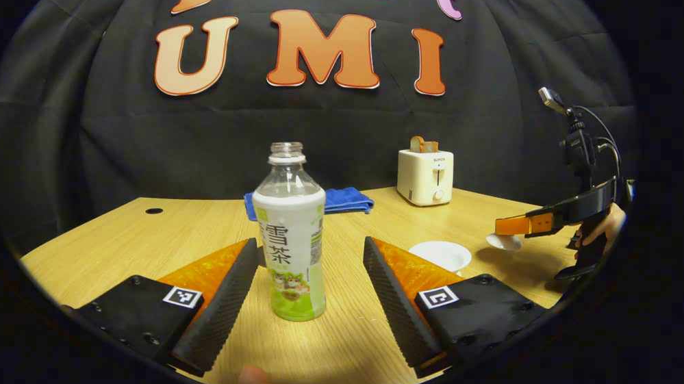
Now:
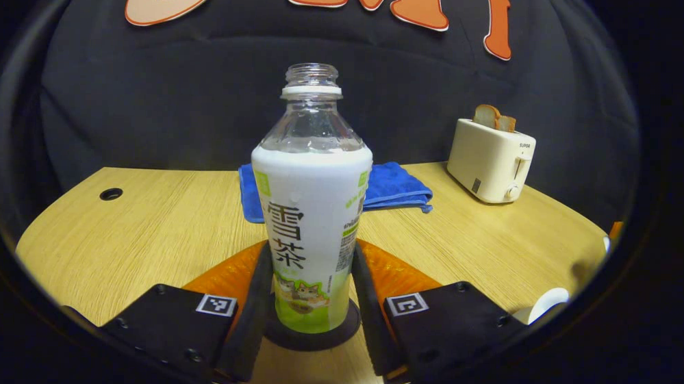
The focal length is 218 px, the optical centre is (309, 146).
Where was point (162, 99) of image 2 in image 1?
[190, 149]
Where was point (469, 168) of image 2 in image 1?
[405, 183]
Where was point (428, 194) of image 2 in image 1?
[369, 203]
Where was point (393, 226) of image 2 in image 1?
[340, 220]
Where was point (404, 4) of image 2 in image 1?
[344, 73]
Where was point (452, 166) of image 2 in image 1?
[399, 185]
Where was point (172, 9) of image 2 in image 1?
[192, 85]
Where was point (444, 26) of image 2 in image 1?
[376, 83]
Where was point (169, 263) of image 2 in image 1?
[200, 238]
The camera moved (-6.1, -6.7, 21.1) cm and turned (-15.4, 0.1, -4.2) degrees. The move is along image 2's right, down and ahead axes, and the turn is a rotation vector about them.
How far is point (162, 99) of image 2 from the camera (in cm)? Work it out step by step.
In image 1: (190, 149)
Lens distortion: too large to triangulate
Depth by eye: about 34.3 cm
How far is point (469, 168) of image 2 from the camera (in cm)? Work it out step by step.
In image 1: (405, 183)
Lens distortion: too large to triangulate
Depth by eye: about 37.8 cm
